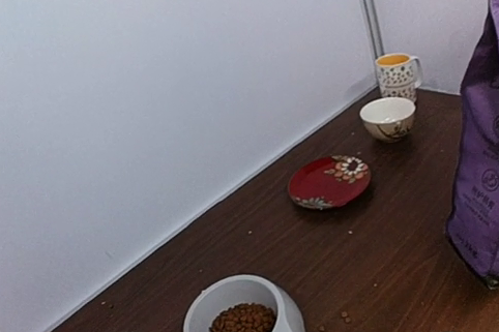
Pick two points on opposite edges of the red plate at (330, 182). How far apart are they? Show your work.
Actual span ~ 15.4 cm
Edges: (288, 191), (370, 174)
Span in the image = sqrt((370 - 288)**2 + (191 - 174)**2) = 84 px
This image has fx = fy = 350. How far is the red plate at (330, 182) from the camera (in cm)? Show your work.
Distance = focal length * actual span / span in the image = 350 * 15.4 / 84 = 64.2 cm
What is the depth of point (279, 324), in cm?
38.4
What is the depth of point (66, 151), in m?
0.521
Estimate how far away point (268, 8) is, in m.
0.705
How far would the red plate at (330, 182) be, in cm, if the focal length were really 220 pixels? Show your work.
Distance = focal length * actual span / span in the image = 220 * 15.4 / 84 = 40.3 cm
